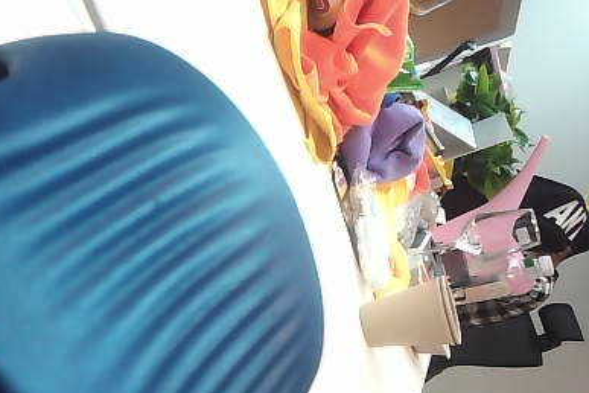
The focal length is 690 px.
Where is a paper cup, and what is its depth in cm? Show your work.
Position in the image: (419, 316)
Endpoints: (403, 290), (414, 344)
Size in the image = sqrt((414 - 403)**2 + (344 - 290)**2) = 55 px
Actual size ~ 6.2 cm
Depth = focal length * actual size / size in the image = 690 * 6.2 / 55 = 77.8 cm
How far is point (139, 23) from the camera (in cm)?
41.5
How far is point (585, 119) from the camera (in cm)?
346.5
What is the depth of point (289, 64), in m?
0.723
